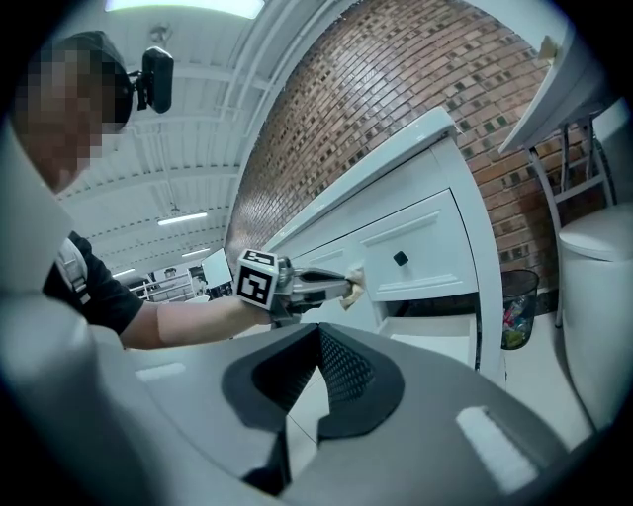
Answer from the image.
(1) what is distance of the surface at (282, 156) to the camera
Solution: Its depth is about 1.37 m.
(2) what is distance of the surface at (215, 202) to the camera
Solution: Its depth is about 3.16 m.
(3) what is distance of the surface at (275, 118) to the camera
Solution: Its depth is about 1.31 m.
